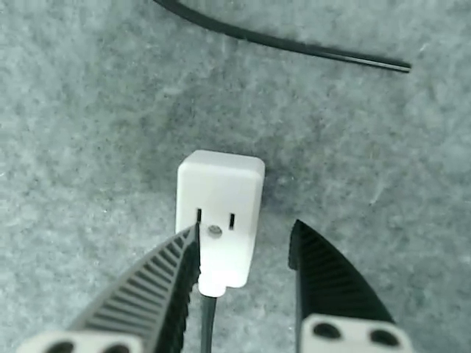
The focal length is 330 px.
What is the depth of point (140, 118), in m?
0.134
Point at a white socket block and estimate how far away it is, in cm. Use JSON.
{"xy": [219, 187], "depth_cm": 11.3}
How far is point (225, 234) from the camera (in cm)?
11.7
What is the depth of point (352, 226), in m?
0.134
